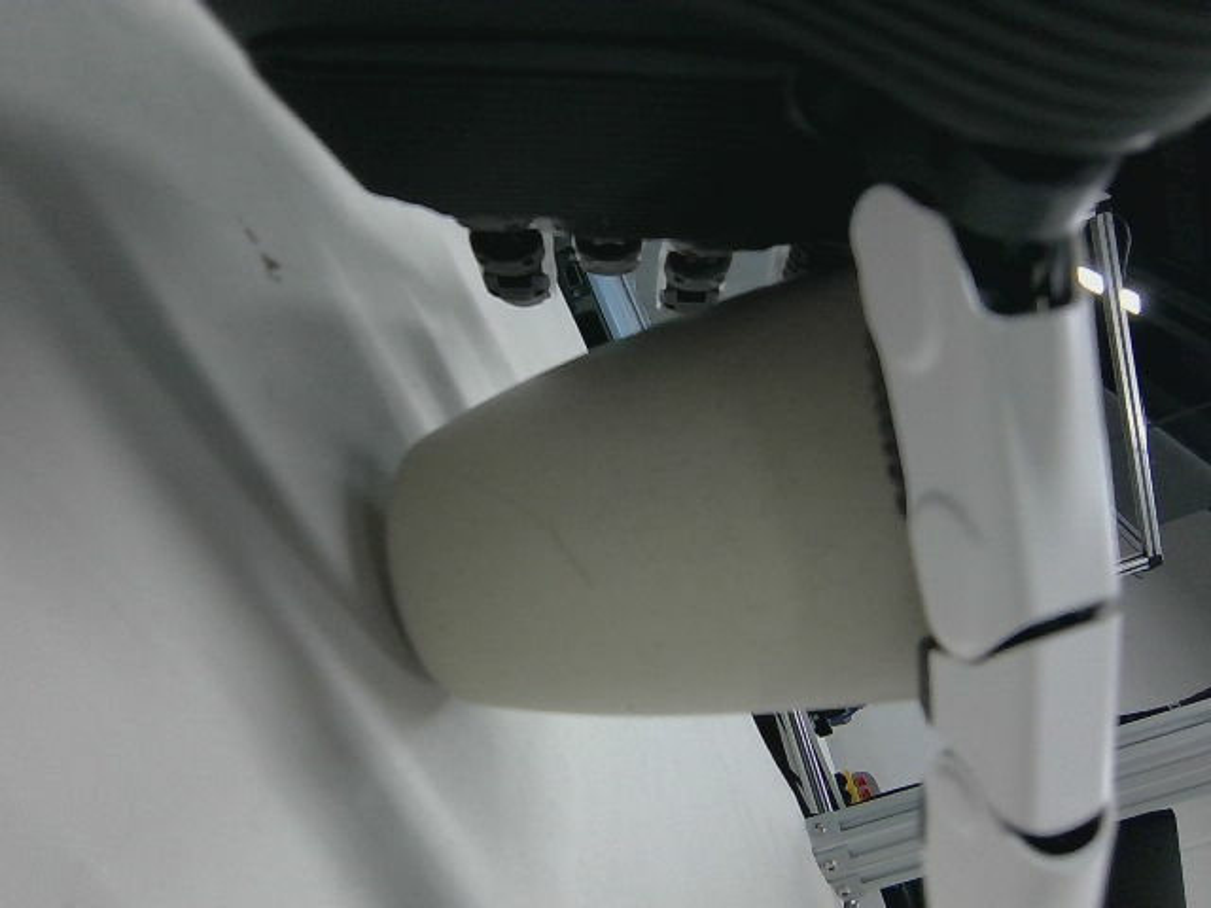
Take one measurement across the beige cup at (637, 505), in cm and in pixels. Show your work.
True span ≈ 5.3 cm
Endpoints: (606, 347), (680, 714)
Span in pixels = √((680 − 606)² + (714 − 347)²) = 374 px
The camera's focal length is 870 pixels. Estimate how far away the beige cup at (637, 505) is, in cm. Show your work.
Depth = focal length × true span / span in pixels = 870 × 5.3 / 374 = 12.3 cm
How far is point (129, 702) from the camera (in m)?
0.095
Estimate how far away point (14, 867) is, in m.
0.076
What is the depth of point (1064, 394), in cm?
7.2
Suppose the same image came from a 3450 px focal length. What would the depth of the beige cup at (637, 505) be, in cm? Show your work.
Depth = focal length × true span / span in pixels = 3450 × 5.3 / 374 = 48.9 cm
